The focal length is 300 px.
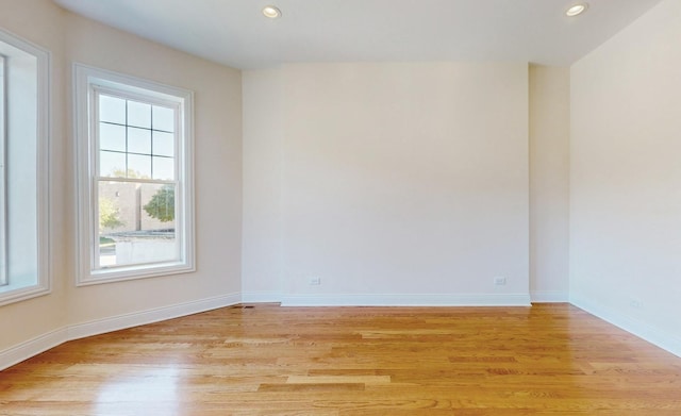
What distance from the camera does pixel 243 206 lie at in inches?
148

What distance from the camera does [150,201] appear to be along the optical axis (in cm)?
321

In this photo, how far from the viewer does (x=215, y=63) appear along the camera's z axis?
11.6ft

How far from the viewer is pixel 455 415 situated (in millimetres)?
1692

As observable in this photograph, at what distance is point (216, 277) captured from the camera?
358 cm

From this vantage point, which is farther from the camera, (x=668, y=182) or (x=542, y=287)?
(x=542, y=287)

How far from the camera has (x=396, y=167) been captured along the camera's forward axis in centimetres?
356

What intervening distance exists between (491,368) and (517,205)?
2050 mm

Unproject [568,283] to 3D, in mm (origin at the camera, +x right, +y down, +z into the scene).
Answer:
(2735, 905, 3631)

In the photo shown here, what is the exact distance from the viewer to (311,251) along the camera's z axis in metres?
3.62

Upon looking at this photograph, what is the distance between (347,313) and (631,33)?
12.6 feet

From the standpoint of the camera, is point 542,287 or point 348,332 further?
point 542,287

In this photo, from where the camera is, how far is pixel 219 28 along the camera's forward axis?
113 inches

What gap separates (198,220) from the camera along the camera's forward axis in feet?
11.3

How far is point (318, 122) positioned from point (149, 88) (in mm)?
1771

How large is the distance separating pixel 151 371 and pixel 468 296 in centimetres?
318

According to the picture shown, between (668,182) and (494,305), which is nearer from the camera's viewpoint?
(668,182)

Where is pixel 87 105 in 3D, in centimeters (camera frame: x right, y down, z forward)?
(-230, -93, 276)

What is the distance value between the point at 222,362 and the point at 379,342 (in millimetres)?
1263

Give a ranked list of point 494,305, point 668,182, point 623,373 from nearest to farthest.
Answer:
point 623,373
point 668,182
point 494,305

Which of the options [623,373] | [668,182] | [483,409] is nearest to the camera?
[483,409]

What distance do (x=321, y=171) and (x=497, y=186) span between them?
206 cm

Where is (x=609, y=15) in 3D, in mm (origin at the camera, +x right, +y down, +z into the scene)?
(2358, -1691, 2660)
